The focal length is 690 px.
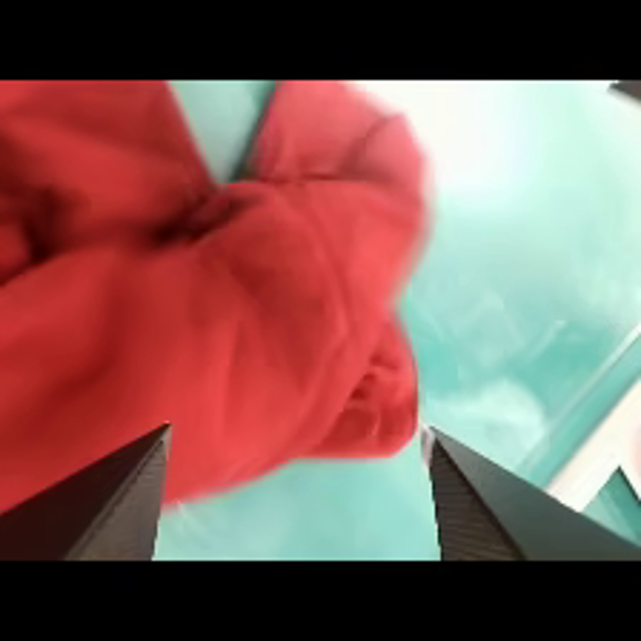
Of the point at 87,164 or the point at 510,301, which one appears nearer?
the point at 87,164

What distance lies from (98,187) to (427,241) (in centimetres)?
17.8

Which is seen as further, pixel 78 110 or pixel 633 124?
pixel 633 124

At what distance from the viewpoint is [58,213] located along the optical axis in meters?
0.281

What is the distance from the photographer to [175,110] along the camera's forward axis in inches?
11.92

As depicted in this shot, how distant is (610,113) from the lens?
420 millimetres

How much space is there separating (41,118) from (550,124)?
28.2 centimetres

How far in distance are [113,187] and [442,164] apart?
0.179 meters

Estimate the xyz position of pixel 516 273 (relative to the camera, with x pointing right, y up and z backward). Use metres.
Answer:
(0.128, 0.034, -0.405)

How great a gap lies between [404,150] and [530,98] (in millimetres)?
100

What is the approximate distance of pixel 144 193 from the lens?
0.979 feet

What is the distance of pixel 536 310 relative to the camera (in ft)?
1.367

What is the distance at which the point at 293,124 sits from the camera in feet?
1.071

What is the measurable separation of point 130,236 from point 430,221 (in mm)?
165

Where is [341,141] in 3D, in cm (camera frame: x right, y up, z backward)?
(2.1, 9.3, -33.6)

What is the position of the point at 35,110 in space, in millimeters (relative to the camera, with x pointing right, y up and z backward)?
(-106, 89, -277)

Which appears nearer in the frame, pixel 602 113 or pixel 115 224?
pixel 115 224

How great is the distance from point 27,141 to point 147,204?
54mm

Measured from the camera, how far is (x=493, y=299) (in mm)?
401

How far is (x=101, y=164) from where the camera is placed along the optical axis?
0.288 metres

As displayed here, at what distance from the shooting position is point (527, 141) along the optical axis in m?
0.396
